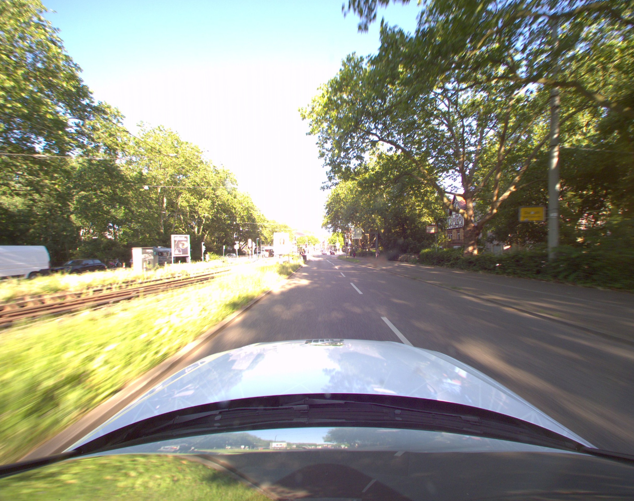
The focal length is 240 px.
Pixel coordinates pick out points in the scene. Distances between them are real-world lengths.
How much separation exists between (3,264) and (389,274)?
23379mm

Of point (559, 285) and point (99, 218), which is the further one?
point (99, 218)

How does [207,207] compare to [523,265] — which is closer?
[523,265]

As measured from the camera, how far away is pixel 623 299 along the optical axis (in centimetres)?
646

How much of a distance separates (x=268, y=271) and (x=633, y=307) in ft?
44.6

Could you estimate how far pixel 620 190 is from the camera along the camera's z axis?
1435cm

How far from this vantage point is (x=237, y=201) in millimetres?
48405

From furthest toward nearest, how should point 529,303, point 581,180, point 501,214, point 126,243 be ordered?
point 126,243 > point 501,214 > point 581,180 > point 529,303

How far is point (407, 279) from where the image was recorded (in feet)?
43.1

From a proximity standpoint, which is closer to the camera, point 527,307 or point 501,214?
point 527,307

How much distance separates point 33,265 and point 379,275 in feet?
74.2

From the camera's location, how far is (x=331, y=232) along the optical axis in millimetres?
65928

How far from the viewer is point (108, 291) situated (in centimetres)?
1122

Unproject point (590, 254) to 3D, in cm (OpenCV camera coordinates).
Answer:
(959, 20, 845)

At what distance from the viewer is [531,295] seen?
734 centimetres

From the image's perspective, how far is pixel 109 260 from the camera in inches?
1164

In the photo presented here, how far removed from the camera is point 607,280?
7974 mm

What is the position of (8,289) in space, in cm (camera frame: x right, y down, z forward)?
(-1138, 146, 863)

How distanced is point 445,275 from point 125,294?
611 inches

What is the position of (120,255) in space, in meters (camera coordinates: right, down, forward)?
(-26.44, 0.85, 31.17)

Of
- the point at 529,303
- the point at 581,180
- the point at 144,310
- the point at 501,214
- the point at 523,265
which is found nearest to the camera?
the point at 144,310

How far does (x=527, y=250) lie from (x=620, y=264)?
4.35 meters

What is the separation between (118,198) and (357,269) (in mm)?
35580
